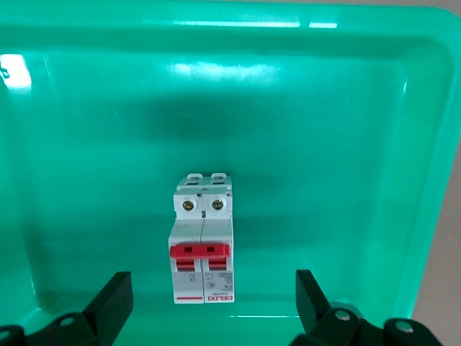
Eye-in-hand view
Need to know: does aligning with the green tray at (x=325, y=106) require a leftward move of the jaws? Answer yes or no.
no
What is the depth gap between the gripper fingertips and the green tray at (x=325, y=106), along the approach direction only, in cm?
Around 4.1 centimetres forward.
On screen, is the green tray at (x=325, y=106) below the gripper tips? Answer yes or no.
No.
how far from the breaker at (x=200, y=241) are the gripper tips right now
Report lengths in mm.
About 27 millimetres.
